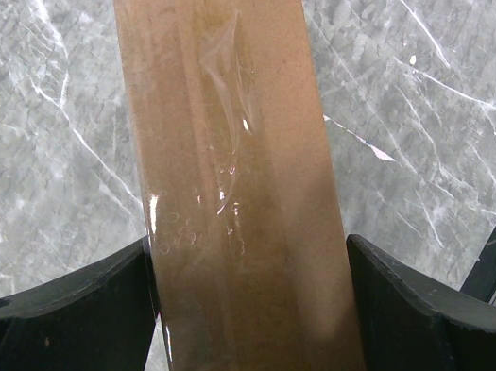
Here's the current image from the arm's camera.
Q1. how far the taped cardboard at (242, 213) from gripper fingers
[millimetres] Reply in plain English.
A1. I estimate 38 millimetres.

